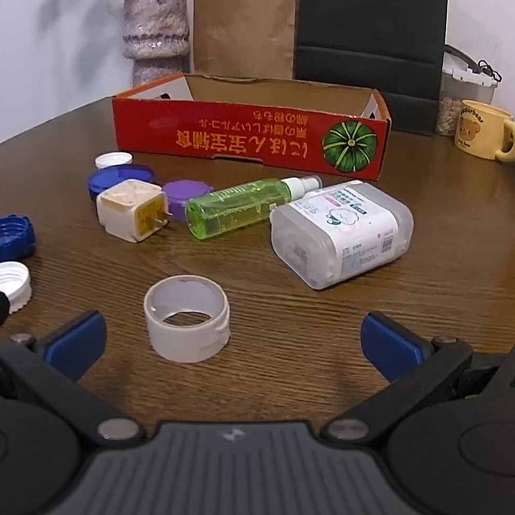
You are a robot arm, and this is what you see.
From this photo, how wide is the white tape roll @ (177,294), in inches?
Somewhere near 1.6 in.
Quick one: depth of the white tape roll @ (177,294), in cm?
Somewhere near 21.8 cm.
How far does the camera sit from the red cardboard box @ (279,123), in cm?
That's 41.2 cm.
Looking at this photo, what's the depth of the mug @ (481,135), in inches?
That's 20.3 in.
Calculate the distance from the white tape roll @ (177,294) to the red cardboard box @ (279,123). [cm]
Roughly 25.7 cm in a straight line.
